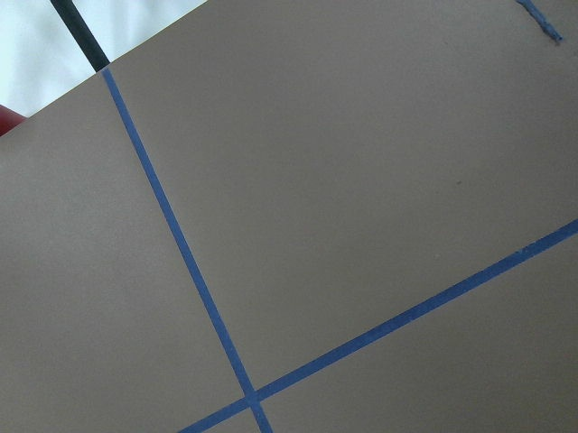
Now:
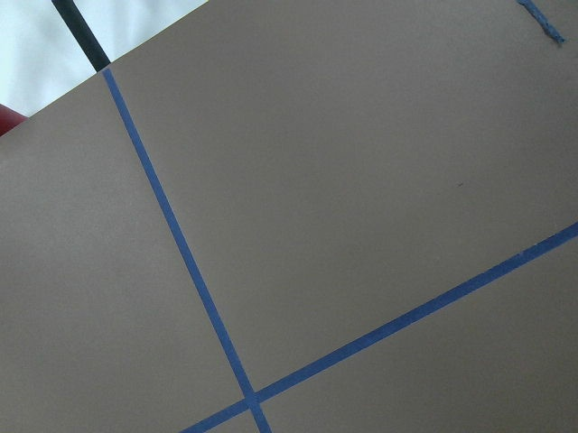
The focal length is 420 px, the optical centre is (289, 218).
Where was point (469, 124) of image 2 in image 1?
[467, 123]
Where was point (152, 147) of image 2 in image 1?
[151, 147]
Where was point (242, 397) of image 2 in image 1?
[242, 395]
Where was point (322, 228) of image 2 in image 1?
[322, 227]
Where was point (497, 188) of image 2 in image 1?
[496, 186]
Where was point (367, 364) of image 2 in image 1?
[366, 362]
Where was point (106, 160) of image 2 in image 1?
[105, 159]
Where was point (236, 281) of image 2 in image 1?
[235, 280]
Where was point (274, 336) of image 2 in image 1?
[274, 334]
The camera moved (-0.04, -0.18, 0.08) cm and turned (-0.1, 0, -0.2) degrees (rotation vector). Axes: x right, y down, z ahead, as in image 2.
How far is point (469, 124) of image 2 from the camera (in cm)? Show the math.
In image 1: (467, 123)
Lens distortion: small
Corrected for the turn = (467, 123) rotated by (0.1, 0, 0.2) degrees = (467, 123)
Shift in x = 467 - 469 = -2 px, too small to triangulate
Estimated depth ≈ 38.3 cm
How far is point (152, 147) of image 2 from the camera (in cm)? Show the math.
In image 1: (151, 147)
Lens distortion: small
Corrected for the turn = (151, 147) rotated by (0.1, 0, 0.2) degrees = (151, 146)
Shift in x = 151 - 152 = -1 px, too small to triangulate
Estimated depth ≈ 45.2 cm
